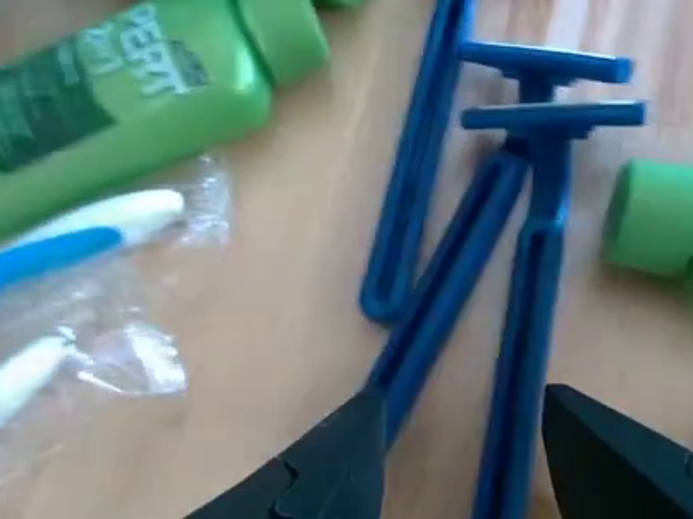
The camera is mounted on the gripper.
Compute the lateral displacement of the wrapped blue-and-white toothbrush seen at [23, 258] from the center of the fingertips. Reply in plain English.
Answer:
Taken left-right from the claw, the wrapped blue-and-white toothbrush seen at [23, 258] is located 4.1 in left.
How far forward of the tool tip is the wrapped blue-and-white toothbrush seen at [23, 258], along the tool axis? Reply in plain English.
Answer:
Projected onto the approach axis, the distance from the fingertips to the wrapped blue-and-white toothbrush seen at [23, 258] comes to 1.2 in.
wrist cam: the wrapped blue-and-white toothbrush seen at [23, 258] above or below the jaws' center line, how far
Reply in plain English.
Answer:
According to the wrist camera, the wrapped blue-and-white toothbrush seen at [23, 258] sits relative to the claw's center line at 0.8 in up.
